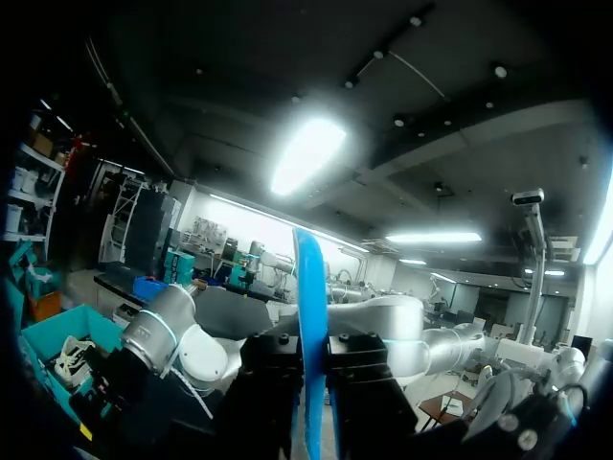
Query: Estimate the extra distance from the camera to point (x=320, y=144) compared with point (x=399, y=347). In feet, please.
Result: 4.3 feet
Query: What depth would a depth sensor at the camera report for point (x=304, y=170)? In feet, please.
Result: 6.8 feet
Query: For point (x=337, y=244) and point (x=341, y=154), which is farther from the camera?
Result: point (x=337, y=244)
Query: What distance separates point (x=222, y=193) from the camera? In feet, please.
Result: 11.9 feet
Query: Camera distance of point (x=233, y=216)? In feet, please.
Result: 12.8 feet
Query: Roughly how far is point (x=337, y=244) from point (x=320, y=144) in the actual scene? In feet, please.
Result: 10.2 feet
